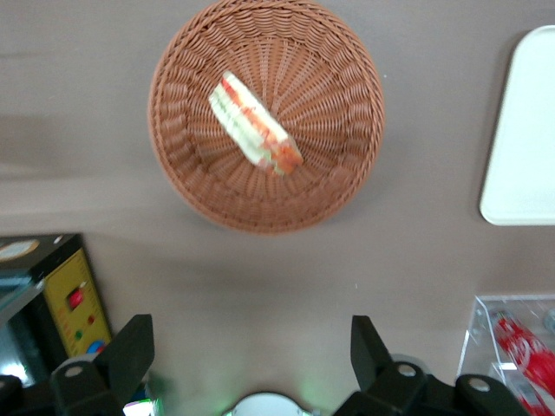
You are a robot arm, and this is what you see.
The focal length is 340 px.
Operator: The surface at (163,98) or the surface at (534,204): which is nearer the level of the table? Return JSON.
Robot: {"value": "surface at (534,204)"}
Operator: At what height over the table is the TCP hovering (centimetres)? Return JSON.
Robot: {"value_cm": 34.9}
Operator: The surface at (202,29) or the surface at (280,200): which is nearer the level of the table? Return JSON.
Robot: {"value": "surface at (280,200)"}
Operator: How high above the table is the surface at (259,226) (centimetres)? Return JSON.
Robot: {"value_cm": 5.3}
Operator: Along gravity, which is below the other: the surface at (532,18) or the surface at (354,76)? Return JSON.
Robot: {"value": "surface at (532,18)"}
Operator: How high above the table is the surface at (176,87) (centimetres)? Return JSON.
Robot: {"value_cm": 3.2}
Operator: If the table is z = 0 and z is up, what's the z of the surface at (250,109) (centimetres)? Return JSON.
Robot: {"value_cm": 8.5}
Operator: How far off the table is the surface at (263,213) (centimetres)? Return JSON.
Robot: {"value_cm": 3.3}
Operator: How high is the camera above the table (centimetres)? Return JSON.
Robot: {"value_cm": 48.2}
